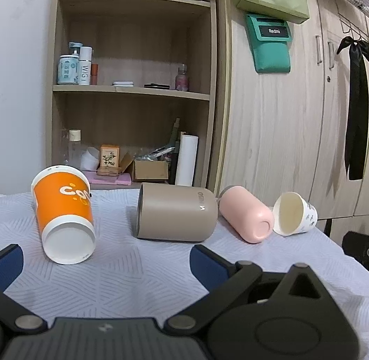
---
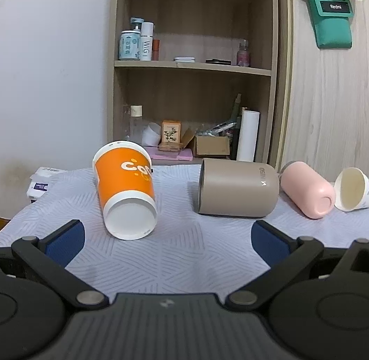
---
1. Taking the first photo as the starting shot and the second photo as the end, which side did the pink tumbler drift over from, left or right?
left
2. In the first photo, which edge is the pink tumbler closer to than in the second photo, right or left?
left
